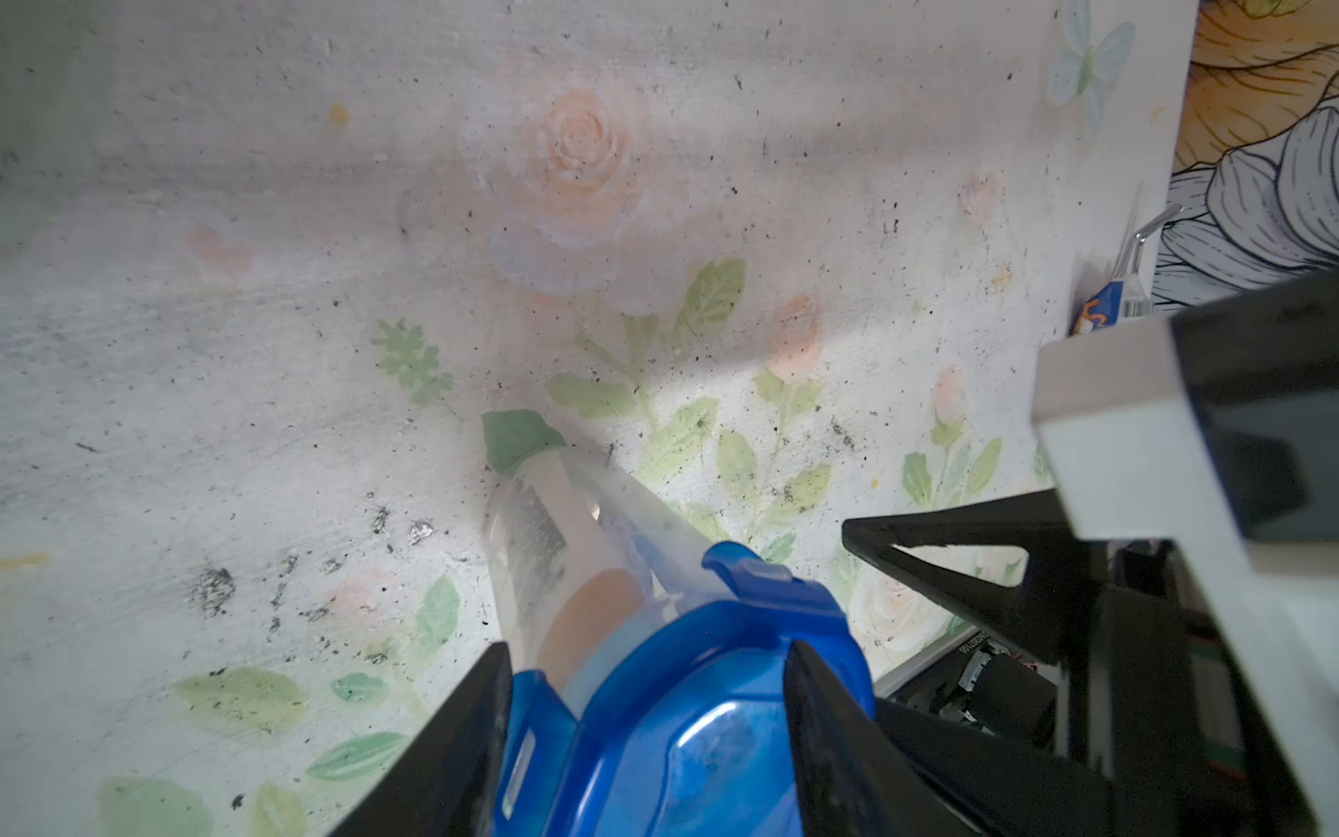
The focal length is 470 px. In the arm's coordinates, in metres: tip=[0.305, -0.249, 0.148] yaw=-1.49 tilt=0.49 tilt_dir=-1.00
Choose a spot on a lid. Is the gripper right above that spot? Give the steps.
Lid: at (688, 725)
Spot straight below the gripper: (526, 452)
Gap right in the image: about 0.004 m
Gap up in the image: about -0.008 m
Image right, in the arm's axes = (cos(yaw), sin(yaw)) = (cos(-1.49), sin(-1.49)) = (0.081, -0.997)
Image up, in the arm's axes = (-sin(yaw), cos(yaw)) = (0.997, 0.081)
Move = gap right * image right + gap up * image up = 0.004 * (0.081, -0.997) + (-0.008) * (0.997, 0.081) = (-0.008, -0.005) m
Goal = tip + move = (0.305, -0.249) + (-0.008, -0.005) = (0.297, -0.254) m
Length of the move = sqrt((-0.008)^2 + (-0.005)^2) = 0.009 m
Lined up (within 0.02 m)? 0.009 < 0.02, so yes
